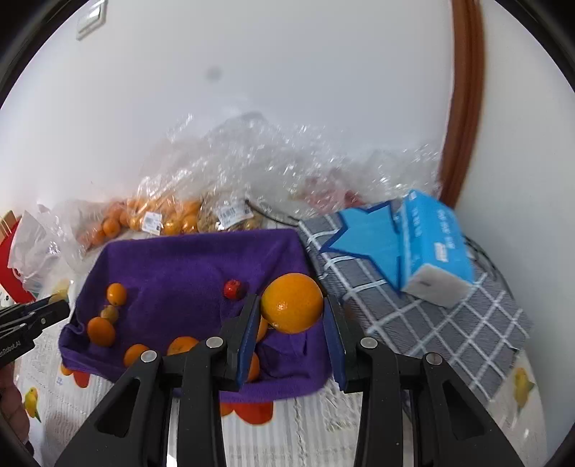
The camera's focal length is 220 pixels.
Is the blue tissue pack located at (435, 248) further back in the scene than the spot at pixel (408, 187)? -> No
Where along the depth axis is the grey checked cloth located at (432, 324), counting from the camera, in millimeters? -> 202 millimeters
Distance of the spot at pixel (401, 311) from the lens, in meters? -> 0.204 meters
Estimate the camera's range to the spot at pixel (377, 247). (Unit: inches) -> 10.8 inches
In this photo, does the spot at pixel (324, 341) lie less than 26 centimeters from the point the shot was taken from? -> Yes
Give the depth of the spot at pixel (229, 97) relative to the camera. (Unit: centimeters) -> 32.1 centimeters
